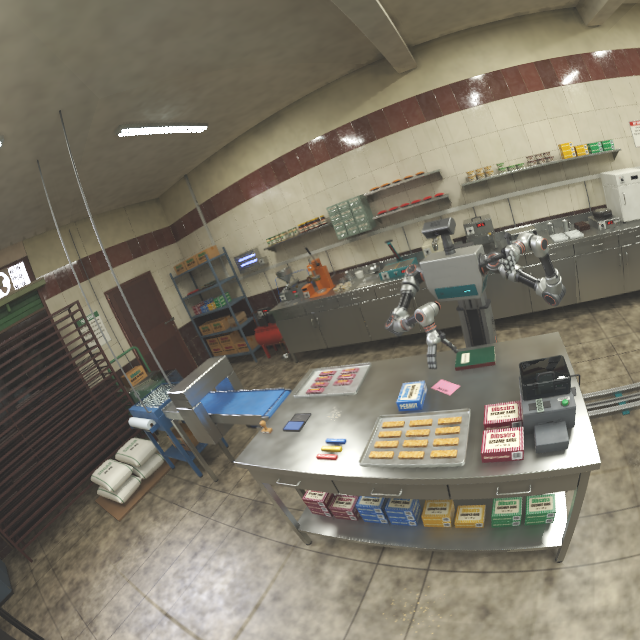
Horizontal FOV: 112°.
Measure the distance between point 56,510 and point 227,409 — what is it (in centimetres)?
354.5

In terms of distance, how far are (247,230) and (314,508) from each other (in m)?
4.142

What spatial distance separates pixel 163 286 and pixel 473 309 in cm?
503.1

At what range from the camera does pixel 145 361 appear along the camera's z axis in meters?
4.411

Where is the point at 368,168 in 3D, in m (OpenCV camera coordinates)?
(0.598, -1.867, 3.707)

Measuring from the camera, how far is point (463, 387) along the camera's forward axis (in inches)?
54.77

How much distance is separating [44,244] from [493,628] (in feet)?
19.667

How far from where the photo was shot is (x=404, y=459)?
1.142 metres

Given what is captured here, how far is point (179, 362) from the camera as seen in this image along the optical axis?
527.5 centimetres

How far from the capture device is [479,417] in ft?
3.840

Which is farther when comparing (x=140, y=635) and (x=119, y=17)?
(x=140, y=635)

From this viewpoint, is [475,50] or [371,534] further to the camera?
[475,50]

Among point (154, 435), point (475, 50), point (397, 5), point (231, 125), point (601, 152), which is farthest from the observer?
point (154, 435)

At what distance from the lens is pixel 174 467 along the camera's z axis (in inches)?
124.14

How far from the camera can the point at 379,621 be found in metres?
1.132

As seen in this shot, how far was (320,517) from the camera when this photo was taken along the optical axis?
175.9cm

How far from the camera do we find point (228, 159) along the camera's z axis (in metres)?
4.427

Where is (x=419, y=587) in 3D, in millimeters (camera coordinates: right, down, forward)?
(518, 1392, 1246)

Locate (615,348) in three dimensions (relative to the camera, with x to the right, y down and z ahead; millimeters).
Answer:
(2622, 253, 2057)

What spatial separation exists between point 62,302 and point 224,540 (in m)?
3.902

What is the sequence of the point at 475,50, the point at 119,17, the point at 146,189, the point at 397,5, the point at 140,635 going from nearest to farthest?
the point at 119,17 → the point at 140,635 → the point at 397,5 → the point at 475,50 → the point at 146,189

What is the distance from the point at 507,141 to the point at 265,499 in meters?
4.302

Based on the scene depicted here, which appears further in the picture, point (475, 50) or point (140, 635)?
point (475, 50)
